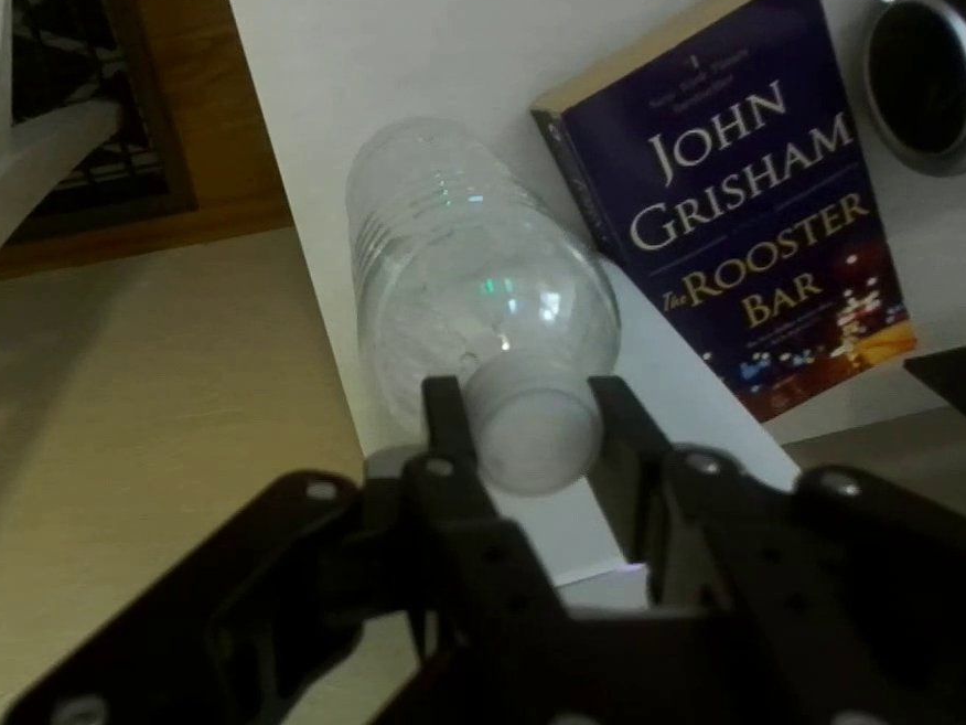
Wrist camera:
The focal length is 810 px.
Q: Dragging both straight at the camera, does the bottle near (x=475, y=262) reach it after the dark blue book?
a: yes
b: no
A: b
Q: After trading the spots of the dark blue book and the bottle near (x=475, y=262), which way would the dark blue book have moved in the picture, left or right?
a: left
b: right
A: a
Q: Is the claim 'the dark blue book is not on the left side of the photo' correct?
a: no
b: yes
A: b
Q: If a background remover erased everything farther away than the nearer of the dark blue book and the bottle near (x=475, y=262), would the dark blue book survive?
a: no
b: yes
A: a
